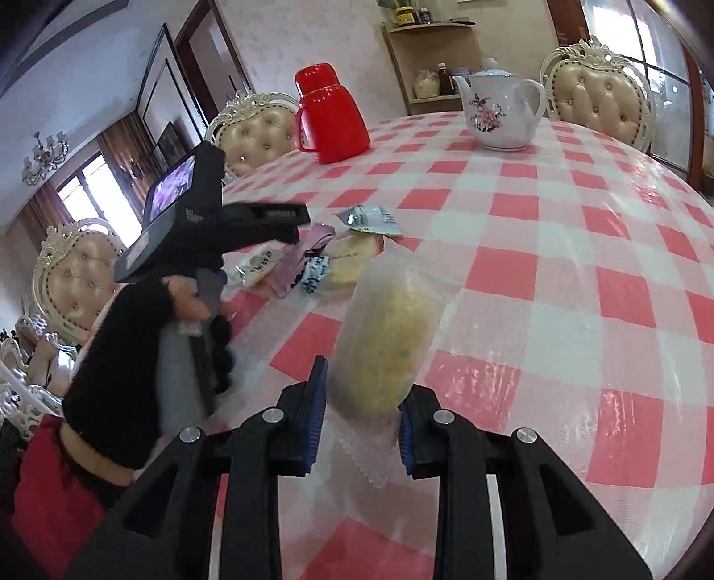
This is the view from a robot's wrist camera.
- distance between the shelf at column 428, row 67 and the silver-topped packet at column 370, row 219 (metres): 1.197
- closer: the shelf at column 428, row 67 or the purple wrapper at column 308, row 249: purple wrapper
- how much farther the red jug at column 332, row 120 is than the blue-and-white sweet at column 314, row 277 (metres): 0.249
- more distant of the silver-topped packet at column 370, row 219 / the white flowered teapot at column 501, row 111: white flowered teapot
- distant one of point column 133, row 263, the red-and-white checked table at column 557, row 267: red-and-white checked table at column 557, row 267
